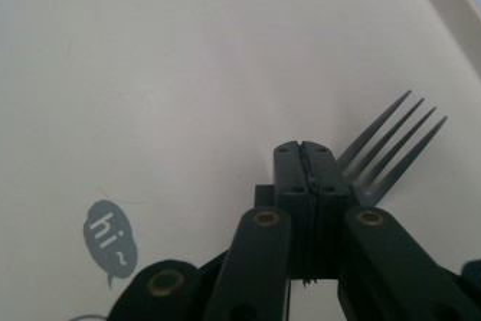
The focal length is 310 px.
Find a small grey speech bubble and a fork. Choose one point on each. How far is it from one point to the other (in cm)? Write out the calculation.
Small grey speech bubble: pixel (107, 229), depth ≈ 12.8 cm
Fork: pixel (359, 176), depth ≈ 12.5 cm
Offset in the image plane ≈ 10.5 cm
Depth offset = 12.8 - 12.5 = 0.3 cm
Total distance = √(offset in the image plane² + depth offset²) = √(10.5² + 0.3²) = 10.5 cm
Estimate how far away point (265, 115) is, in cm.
13.9
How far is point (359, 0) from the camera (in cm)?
15.2
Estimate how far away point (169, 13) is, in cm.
14.9
